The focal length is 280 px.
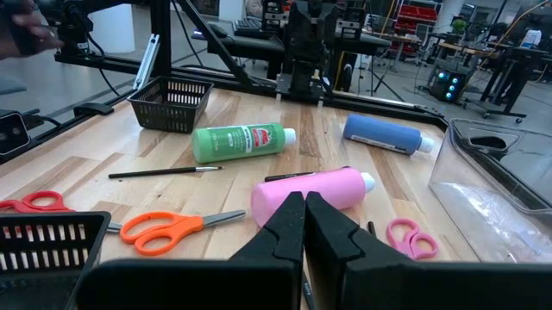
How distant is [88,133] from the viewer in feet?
1.416

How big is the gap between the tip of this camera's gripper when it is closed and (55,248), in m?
0.226

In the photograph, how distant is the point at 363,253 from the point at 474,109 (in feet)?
16.344

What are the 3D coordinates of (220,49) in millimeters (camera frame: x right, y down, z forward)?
(-136, -260, 682)

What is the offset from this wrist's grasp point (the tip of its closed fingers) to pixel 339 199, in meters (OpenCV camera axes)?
(0.064, 0.033, 0.219)

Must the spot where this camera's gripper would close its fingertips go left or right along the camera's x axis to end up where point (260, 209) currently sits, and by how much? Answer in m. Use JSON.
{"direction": "left", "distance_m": 0.028}

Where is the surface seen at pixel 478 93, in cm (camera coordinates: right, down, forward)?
(310.9, -96.0, 426.6)

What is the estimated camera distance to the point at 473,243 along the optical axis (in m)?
0.338

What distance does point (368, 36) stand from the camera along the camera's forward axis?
45.79 inches

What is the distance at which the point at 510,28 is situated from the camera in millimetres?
3531

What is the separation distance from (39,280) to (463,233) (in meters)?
0.446

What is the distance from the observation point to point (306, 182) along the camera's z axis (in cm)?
32.0

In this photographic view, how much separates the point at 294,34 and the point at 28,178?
17.61 inches

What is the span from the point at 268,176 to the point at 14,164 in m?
0.316

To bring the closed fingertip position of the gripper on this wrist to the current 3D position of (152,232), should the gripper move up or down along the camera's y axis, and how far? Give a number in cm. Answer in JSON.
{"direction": "down", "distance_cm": 5.7}

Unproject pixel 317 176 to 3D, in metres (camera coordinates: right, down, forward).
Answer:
(0.049, 0.025, 0.332)

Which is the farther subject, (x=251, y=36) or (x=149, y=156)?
(x=251, y=36)

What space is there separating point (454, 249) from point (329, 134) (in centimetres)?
30.5

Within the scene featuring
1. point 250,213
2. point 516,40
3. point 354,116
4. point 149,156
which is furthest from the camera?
point 516,40

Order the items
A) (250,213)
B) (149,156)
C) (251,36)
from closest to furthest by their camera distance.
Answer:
(250,213), (149,156), (251,36)

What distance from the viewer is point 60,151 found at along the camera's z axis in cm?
37.7

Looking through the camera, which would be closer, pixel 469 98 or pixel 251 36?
pixel 251 36

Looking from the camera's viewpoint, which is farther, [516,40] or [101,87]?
[516,40]

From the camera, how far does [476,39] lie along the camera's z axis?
12.919ft

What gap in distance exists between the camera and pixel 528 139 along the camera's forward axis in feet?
1.327

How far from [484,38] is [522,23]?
0.431m

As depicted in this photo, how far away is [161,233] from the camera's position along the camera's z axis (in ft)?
0.909
